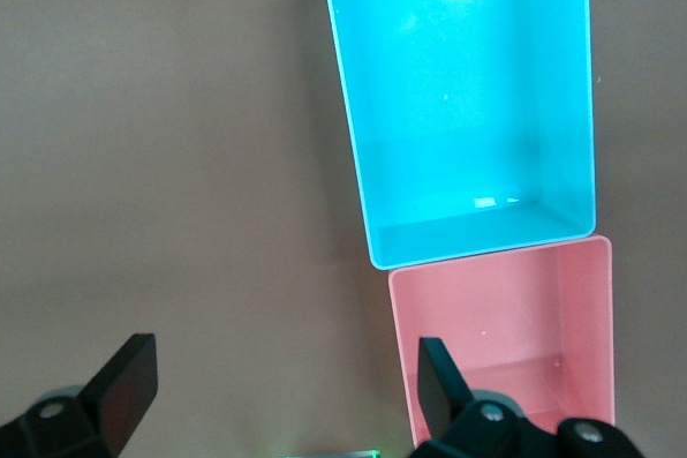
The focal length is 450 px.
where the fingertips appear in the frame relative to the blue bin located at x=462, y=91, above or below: Below.
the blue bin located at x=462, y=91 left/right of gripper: Right.
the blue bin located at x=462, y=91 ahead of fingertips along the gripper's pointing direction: 38.0 cm.
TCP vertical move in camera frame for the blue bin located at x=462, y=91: Up.
